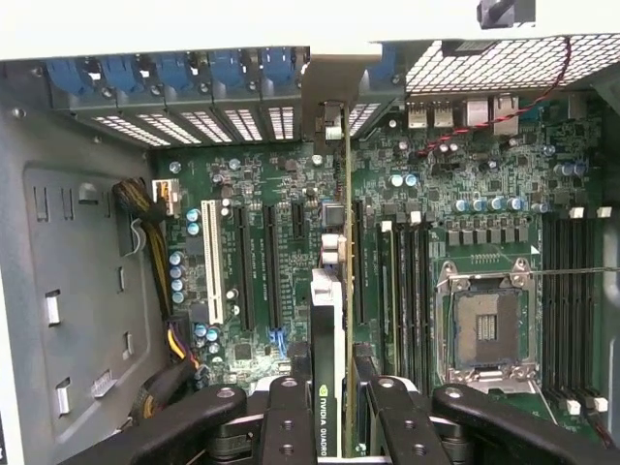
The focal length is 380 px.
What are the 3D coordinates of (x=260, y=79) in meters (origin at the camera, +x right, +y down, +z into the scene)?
(-0.021, -0.066, 0.160)

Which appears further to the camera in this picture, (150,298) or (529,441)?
(150,298)

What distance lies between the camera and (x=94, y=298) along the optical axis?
18.8 cm

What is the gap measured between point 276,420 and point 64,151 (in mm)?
154

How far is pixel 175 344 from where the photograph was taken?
248mm

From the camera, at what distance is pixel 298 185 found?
27.6 cm

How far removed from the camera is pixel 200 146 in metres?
0.269

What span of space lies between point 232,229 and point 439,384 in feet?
0.638

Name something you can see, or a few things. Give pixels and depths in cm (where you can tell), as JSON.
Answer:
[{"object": "gpu", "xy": [334, 292]}, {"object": "empty CPU socket", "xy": [489, 325], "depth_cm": 28.6}]

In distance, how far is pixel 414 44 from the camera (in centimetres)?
15.1

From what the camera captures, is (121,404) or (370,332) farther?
(370,332)

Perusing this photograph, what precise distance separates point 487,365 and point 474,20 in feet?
0.815

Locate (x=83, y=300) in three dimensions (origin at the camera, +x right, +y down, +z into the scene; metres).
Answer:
(-0.107, 0.030, 0.179)

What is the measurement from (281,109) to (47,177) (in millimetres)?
105

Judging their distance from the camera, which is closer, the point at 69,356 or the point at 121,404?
the point at 69,356

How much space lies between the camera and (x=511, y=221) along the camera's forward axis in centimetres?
28.2

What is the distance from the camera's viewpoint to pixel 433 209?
280 millimetres

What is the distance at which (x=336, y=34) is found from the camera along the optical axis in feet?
0.396
